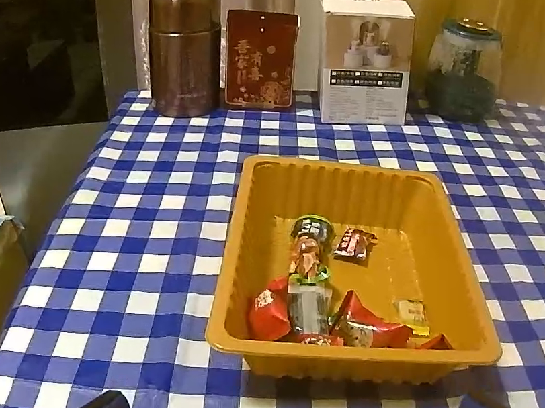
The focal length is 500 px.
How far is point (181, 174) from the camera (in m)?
0.62
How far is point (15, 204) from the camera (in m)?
1.04
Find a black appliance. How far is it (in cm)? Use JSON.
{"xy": [45, 17], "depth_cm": 77.5}
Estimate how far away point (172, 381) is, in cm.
38.6
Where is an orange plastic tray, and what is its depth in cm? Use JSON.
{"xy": [418, 259], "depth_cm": 51.7}
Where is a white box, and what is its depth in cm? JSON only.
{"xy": [366, 53], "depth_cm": 68.7}
